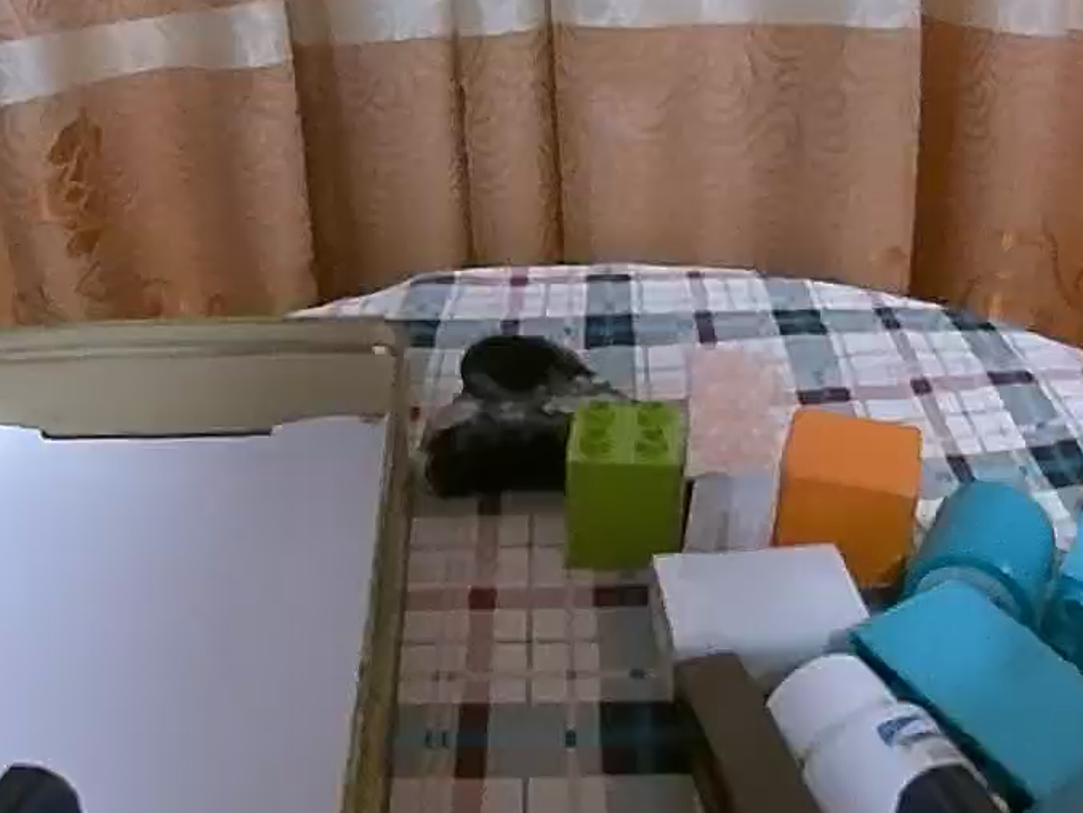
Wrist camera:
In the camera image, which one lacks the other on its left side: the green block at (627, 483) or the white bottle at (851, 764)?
the green block
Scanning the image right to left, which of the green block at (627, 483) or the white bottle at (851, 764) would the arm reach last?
the green block
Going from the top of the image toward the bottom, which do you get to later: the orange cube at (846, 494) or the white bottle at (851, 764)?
the white bottle
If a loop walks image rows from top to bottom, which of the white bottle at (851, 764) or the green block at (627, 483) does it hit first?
the green block
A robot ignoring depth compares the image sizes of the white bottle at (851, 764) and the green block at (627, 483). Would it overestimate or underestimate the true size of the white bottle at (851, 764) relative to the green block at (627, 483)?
overestimate
